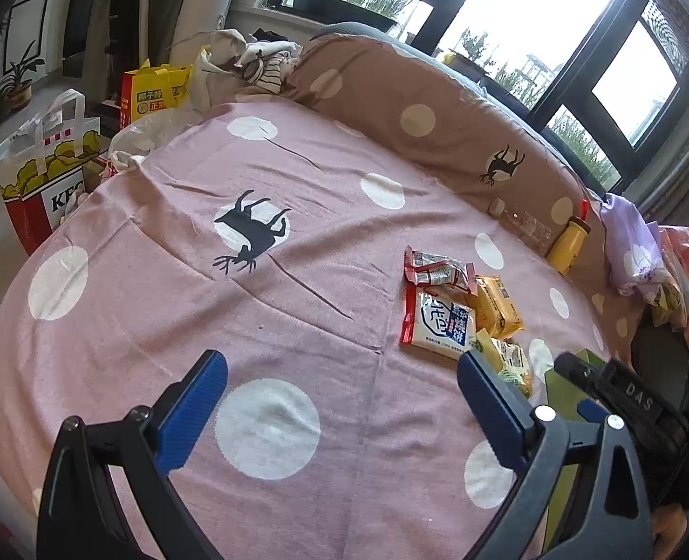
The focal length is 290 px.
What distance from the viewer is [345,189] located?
0.35 metres

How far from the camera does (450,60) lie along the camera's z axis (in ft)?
2.97

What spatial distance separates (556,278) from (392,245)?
0.45 metres

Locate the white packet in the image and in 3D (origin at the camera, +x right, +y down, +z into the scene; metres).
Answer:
(440, 325), at (0.095, 0.045, 0.270)

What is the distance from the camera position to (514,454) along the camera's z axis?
6.3 centimetres

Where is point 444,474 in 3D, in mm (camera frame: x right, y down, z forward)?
(83, 162, 188)

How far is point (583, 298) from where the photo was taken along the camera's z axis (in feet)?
1.74

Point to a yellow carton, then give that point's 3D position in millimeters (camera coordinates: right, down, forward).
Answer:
[154,94], at (-494, -475, 498)

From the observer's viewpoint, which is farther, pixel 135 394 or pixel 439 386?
pixel 439 386

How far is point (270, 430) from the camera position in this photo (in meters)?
0.17

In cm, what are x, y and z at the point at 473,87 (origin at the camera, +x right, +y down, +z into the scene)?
(28.5, -42.4, 48.1)

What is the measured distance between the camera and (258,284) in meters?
0.22

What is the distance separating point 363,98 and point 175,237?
0.46 metres

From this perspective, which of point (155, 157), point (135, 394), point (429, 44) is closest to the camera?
point (135, 394)

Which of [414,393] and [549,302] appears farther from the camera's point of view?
[549,302]

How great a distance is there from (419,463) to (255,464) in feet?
0.41

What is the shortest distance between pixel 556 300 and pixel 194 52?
1.19m

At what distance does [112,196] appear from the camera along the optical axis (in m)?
0.19

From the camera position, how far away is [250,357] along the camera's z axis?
18.9 cm

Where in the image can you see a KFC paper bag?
(42, 169)
